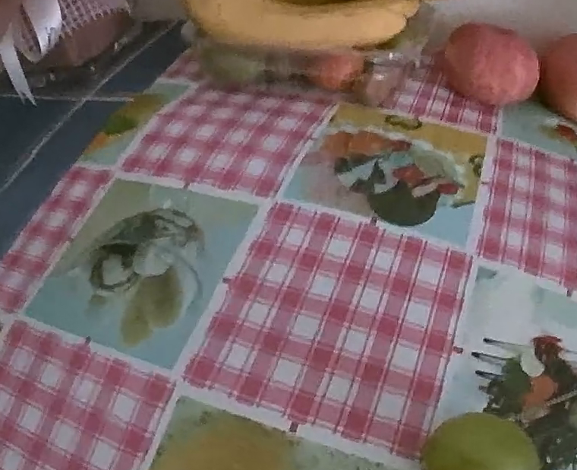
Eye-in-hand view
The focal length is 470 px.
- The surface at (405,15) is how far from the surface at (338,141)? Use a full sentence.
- As the crow flies, the surface at (338,141) to the surface at (405,15) is 130 mm.
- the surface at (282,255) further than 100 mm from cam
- yes
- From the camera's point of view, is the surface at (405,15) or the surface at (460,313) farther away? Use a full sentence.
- Checking the surface at (460,313) against the surface at (405,15), the farther from the camera turns out to be the surface at (405,15).
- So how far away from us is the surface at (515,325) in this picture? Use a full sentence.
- In this image, the depth of the surface at (515,325) is roughly 230 mm.
